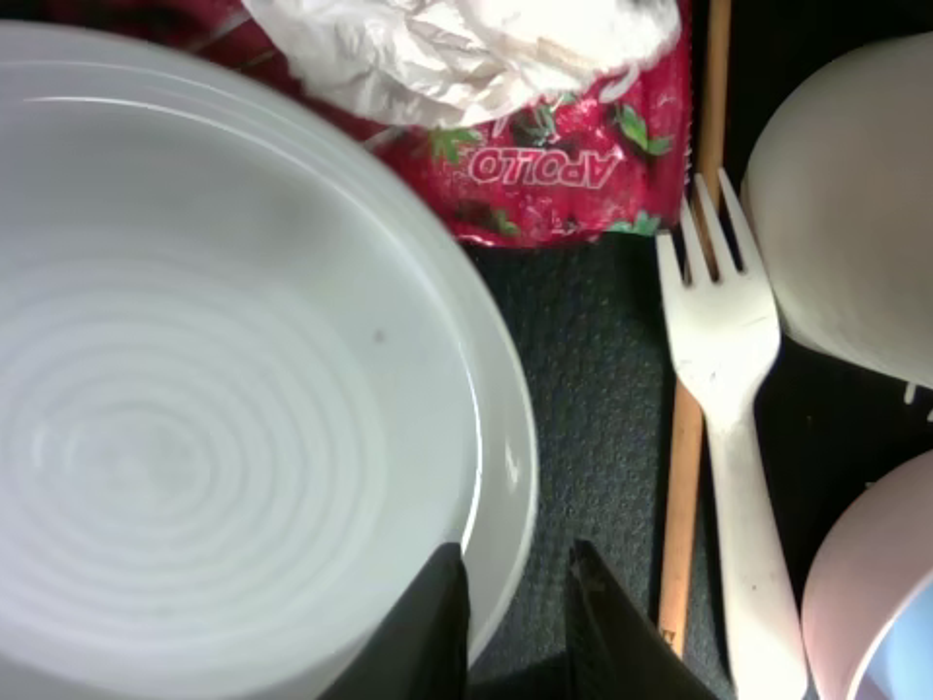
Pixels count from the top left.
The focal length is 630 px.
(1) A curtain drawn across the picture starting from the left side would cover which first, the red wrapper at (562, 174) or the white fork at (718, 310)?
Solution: The red wrapper.
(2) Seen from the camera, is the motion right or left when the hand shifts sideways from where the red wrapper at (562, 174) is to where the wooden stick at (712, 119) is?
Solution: Right.
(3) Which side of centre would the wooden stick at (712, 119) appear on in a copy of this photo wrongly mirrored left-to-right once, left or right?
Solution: Left.
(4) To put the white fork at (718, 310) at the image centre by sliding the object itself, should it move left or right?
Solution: Left.
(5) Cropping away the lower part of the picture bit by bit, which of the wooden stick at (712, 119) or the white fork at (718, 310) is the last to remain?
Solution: The wooden stick.
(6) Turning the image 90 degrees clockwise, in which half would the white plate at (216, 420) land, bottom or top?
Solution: Top.
